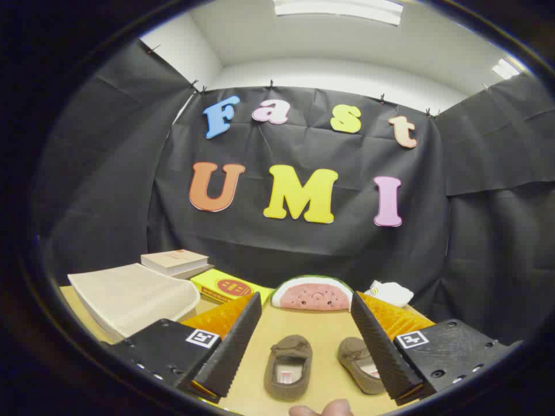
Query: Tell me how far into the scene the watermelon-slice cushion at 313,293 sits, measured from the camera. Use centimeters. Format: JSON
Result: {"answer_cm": 55.8}
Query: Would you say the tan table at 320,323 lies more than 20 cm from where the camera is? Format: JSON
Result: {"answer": true}
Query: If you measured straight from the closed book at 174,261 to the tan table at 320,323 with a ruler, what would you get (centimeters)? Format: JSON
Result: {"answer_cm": 60.5}
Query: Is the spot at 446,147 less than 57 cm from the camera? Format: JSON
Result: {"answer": false}
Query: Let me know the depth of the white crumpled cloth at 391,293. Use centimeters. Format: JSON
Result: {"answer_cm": 48.7}
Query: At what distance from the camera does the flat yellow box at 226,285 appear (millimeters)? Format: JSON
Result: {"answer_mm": 607}
